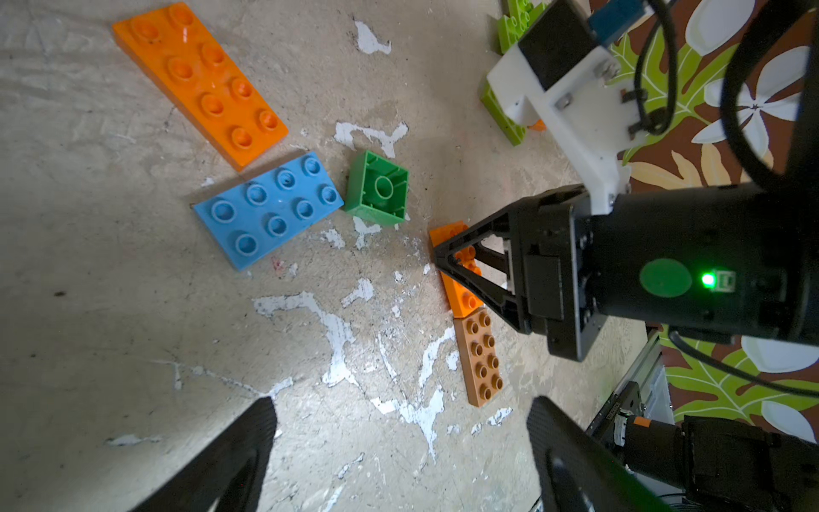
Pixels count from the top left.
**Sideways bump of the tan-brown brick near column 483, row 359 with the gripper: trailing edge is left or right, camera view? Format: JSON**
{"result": "left"}

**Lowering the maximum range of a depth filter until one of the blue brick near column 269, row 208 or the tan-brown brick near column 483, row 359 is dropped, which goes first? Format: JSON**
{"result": "the tan-brown brick"}

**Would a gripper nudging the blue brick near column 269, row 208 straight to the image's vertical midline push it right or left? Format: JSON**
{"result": "right"}

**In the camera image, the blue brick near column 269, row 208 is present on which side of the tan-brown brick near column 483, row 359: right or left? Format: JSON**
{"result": "left"}

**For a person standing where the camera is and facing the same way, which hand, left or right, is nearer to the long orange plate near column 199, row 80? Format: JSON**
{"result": "left"}

